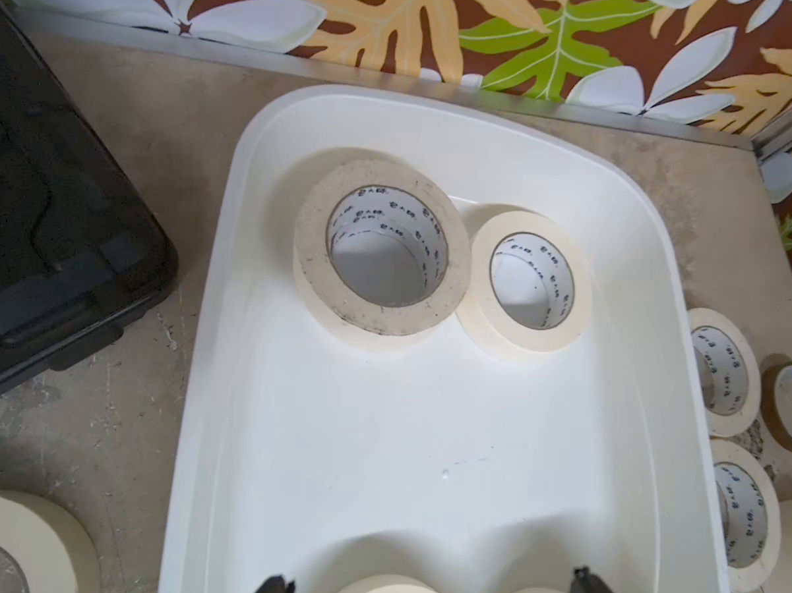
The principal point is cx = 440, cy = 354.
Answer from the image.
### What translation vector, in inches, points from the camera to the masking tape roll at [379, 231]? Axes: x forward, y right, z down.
(14.2, -1.9, -3.6)

